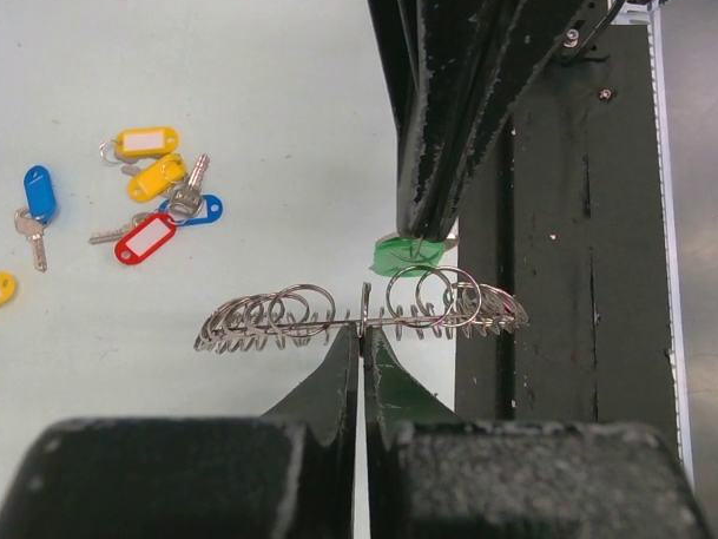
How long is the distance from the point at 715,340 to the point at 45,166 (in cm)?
53.0

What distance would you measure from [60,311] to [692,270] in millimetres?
478

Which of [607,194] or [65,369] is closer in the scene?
[65,369]

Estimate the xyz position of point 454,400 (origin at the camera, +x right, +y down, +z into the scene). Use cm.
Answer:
(6.9, 9.5, 33.0)

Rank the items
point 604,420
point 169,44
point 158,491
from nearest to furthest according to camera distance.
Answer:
point 158,491 → point 604,420 → point 169,44

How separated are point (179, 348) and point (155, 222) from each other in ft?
0.309

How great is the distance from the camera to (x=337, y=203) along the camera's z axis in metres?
0.358

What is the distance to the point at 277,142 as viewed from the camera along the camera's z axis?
0.368 meters

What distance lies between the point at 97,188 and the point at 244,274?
0.445 ft

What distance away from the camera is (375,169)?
365mm

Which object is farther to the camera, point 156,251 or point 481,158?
point 156,251

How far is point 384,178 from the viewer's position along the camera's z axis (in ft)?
1.191

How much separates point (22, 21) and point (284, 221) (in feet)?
0.922

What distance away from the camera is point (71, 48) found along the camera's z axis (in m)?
0.384

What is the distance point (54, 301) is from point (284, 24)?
28.6cm

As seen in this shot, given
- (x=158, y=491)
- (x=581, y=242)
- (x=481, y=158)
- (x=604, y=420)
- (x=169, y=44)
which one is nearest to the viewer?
(x=158, y=491)

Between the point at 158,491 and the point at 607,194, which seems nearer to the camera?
the point at 158,491

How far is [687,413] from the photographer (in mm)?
326

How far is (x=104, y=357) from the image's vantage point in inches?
13.03

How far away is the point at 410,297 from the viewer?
0.347 meters

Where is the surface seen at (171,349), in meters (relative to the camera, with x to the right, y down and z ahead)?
(-0.135, 0.058, 0.333)

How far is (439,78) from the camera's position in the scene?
9.5 cm

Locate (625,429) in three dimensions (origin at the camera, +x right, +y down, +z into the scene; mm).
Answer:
(20, 12, 34)
